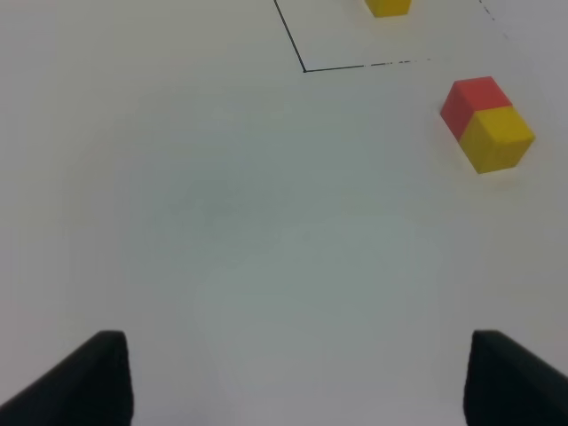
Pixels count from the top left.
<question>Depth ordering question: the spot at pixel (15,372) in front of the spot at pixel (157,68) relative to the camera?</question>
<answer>Yes</answer>
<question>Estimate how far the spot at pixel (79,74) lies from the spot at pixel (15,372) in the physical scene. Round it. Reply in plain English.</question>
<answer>That's roughly 11 inches.</answer>
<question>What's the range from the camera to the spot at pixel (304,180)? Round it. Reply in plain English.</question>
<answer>About 17 inches.</answer>
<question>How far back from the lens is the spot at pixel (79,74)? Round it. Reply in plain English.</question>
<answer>It's 20 inches away.</answer>
